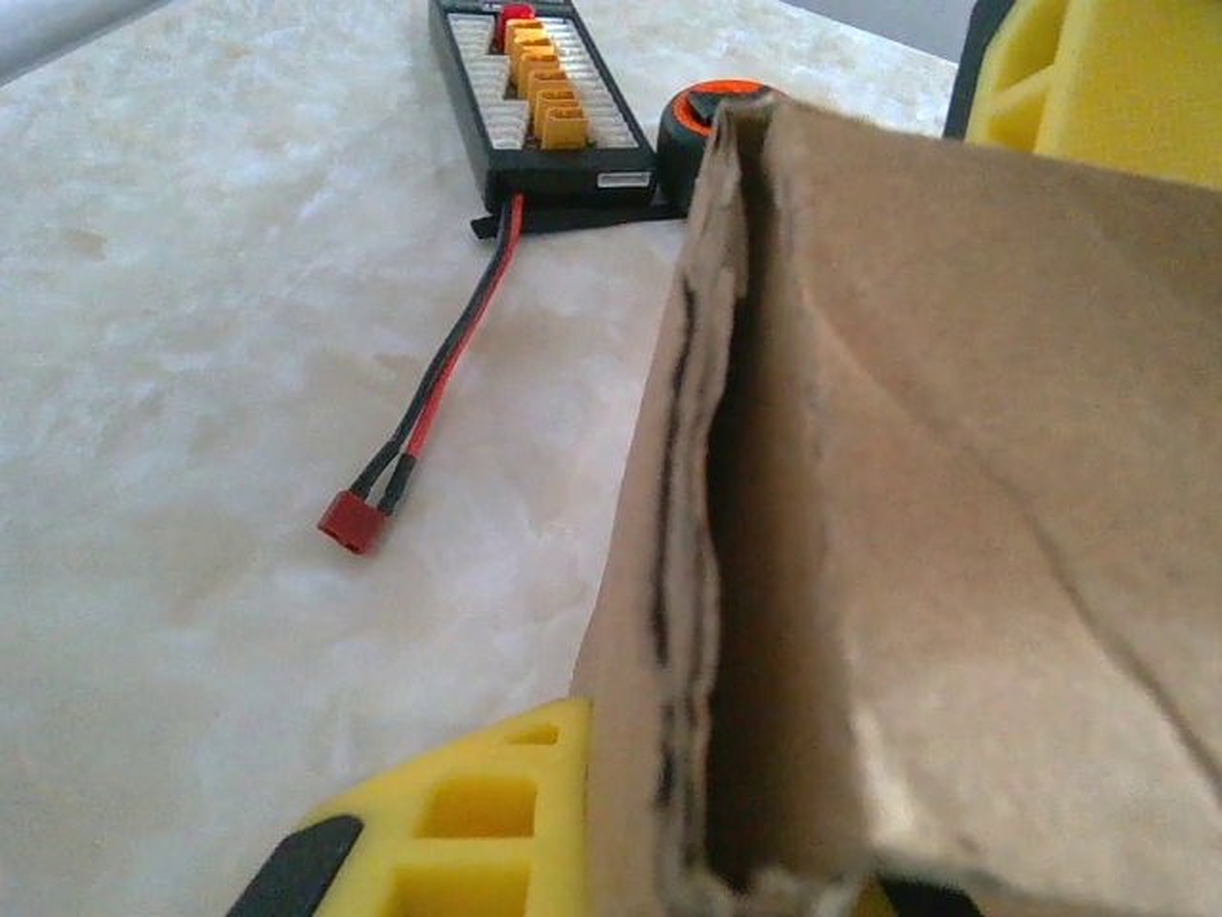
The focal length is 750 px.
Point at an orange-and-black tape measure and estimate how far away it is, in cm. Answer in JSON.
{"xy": [684, 128], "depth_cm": 27.1}
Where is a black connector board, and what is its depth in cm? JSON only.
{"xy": [554, 134], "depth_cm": 28.1}
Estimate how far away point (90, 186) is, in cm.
25.4
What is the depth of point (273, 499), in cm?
19.6
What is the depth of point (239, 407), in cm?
21.1
